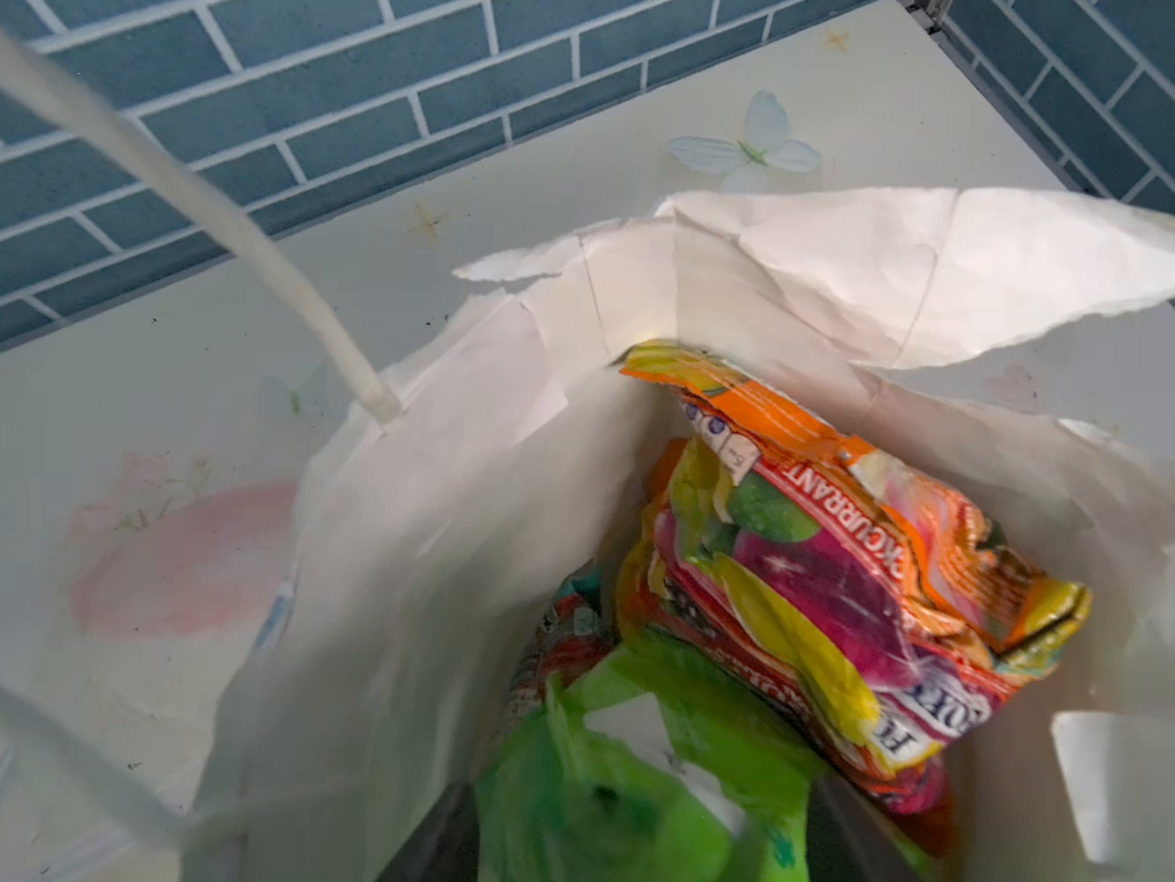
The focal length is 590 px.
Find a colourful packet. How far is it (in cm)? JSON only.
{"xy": [835, 573], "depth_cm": 12.8}
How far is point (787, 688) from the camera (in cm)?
14.4
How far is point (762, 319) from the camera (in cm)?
14.1
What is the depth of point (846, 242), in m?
0.12
